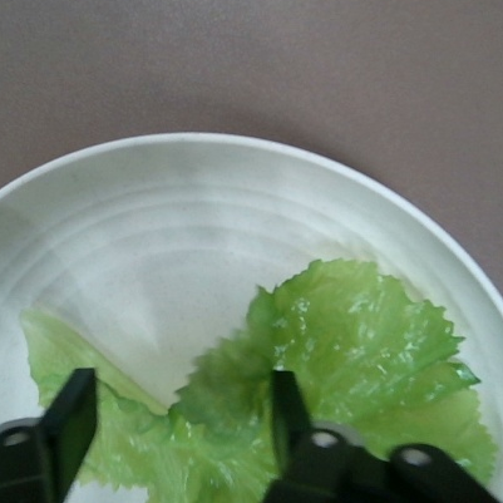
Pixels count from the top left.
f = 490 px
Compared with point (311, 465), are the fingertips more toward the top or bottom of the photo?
top
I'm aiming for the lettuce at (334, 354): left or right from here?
right
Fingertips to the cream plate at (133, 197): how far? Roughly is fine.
3 in
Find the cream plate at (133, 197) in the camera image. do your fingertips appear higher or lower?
lower
